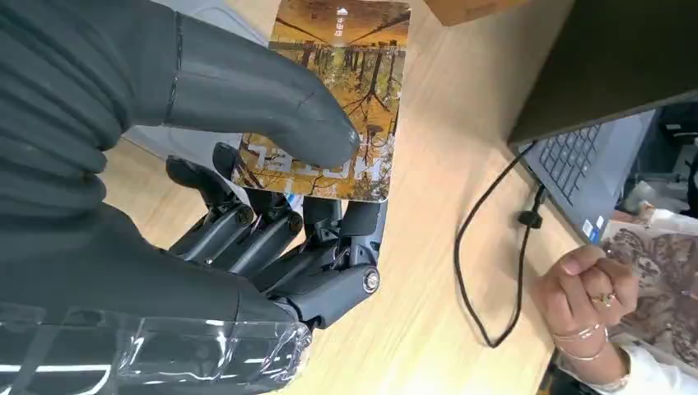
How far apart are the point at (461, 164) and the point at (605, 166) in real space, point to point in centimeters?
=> 26.8
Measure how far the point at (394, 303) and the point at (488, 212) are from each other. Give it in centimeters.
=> 13.7
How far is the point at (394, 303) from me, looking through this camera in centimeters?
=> 30.3
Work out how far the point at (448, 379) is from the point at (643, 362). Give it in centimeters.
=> 34.7
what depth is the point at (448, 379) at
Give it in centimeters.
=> 36.4
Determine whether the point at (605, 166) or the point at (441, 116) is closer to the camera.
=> point at (441, 116)
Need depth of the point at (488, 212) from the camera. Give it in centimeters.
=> 35.7
